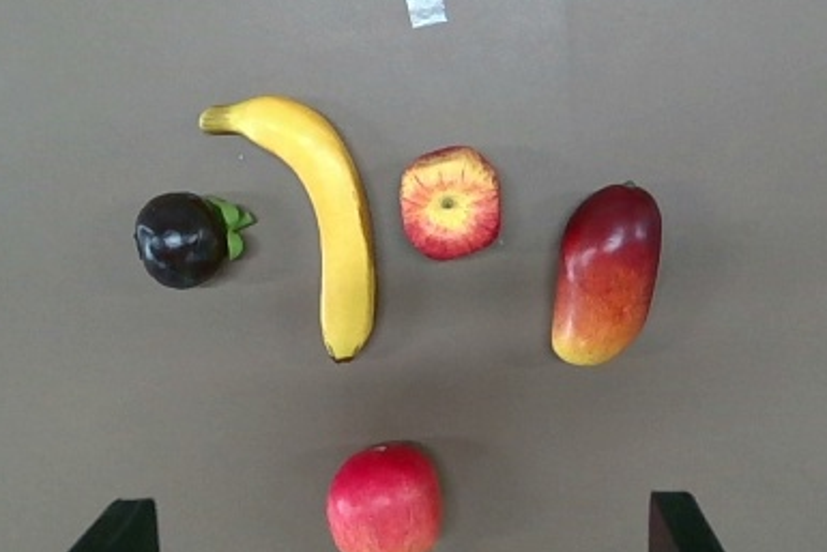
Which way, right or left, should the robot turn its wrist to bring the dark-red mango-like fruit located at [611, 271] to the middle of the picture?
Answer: right
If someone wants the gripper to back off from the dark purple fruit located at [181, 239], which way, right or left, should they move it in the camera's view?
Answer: right
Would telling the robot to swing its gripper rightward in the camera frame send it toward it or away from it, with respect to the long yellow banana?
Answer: away from it
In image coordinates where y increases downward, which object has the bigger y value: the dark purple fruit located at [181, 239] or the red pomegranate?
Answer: the red pomegranate
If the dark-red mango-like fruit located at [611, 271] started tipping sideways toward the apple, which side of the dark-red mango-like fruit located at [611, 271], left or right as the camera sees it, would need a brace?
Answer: left
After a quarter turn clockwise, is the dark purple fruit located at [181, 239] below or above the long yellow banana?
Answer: above
